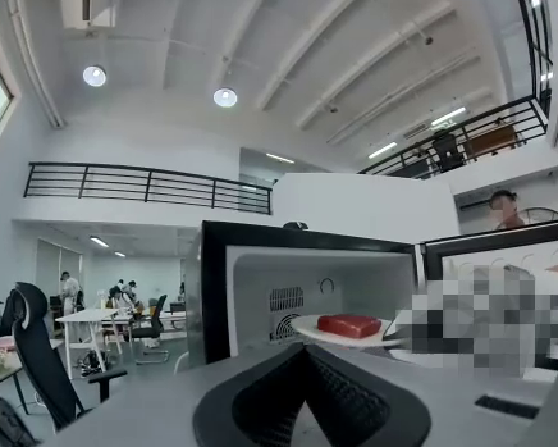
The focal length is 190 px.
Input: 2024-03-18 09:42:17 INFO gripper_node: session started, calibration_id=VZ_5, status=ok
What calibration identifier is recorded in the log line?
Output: VZ_5
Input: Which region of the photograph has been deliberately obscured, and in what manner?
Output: The right side, by pixelation
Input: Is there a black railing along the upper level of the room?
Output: Yes, a black railing runs along the upper level.
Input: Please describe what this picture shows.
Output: A wide-angle view from a gripper shows an open microwave with a red item on a plate, set in a bright, high-ceilinged office with desks, chairs and people in the background.
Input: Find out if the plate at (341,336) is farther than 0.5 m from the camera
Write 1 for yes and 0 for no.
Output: 0
